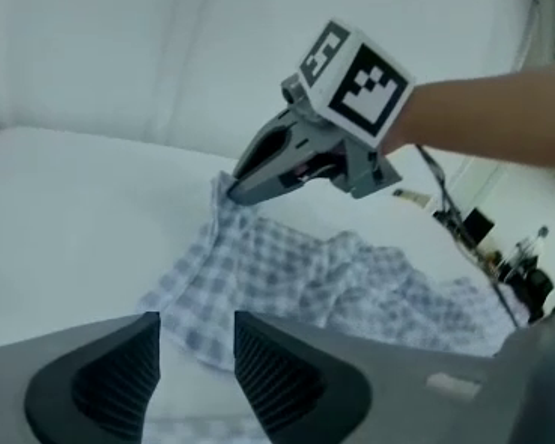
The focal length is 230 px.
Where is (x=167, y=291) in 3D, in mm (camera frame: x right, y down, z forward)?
(-84, 58, 163)

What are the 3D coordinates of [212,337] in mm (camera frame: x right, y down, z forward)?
(-44, 88, 156)

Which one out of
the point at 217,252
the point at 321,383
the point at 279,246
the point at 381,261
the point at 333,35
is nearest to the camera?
the point at 321,383

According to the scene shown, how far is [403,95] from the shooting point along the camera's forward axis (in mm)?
160

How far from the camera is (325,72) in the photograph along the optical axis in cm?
15.1

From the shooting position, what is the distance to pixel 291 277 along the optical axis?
0.793ft

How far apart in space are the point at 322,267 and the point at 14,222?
12.98 inches

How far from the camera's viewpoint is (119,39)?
8.79 inches

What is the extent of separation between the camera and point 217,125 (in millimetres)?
409

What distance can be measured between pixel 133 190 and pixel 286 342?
24.0 centimetres

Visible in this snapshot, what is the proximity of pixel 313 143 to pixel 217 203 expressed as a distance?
11.1cm

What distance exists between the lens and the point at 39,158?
0.578ft

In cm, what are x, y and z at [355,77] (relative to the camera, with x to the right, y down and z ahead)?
(6.0, -9.7, 14.5)

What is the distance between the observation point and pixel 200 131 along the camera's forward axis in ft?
1.31

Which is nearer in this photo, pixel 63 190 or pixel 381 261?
pixel 63 190

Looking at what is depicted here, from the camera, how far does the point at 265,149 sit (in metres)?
0.25

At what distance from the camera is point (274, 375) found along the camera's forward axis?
0.08 m

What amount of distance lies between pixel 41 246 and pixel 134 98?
298 mm

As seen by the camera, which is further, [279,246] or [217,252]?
[279,246]

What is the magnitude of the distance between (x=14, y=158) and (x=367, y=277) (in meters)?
0.49

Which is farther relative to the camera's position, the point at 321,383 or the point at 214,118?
the point at 214,118

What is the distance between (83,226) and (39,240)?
42mm

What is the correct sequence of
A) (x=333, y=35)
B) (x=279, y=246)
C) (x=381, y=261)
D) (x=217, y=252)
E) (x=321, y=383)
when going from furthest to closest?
(x=381, y=261), (x=279, y=246), (x=217, y=252), (x=333, y=35), (x=321, y=383)
